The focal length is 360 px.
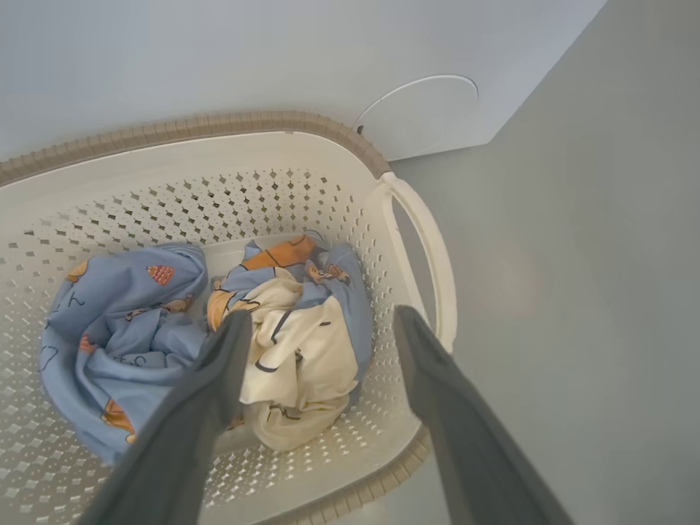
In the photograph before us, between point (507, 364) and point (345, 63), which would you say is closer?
point (345, 63)

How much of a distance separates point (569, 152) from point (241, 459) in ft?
1.476

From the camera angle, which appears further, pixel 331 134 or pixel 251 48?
pixel 331 134

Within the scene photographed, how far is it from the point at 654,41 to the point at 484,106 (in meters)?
0.433

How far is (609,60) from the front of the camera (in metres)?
0.477

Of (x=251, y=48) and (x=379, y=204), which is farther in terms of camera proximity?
(x=379, y=204)

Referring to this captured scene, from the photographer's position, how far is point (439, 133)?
12.45 inches

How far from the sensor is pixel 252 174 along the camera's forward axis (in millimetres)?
249

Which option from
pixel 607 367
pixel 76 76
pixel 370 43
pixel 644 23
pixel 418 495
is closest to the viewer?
pixel 76 76

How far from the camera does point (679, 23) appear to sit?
53.1 cm

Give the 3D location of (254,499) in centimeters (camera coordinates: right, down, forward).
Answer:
(-5.1, 12.5, 18.9)

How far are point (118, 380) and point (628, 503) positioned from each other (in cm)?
41.2

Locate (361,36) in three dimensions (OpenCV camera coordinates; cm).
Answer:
(0.6, -12.2, 18.9)

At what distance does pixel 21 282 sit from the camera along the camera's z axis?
22.1 centimetres

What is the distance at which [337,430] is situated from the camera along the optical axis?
0.244 meters

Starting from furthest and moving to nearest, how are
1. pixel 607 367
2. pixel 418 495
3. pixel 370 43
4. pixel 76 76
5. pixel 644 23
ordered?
1. pixel 644 23
2. pixel 607 367
3. pixel 418 495
4. pixel 370 43
5. pixel 76 76

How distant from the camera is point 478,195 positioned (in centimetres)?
37.9

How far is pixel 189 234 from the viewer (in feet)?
0.945

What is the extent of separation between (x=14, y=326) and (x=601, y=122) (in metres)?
0.602

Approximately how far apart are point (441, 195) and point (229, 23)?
0.863 ft

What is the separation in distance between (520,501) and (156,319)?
23.4 cm

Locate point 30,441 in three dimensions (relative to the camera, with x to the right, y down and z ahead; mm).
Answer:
(-195, 110, 204)

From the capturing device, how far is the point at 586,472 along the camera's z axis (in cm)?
31.5
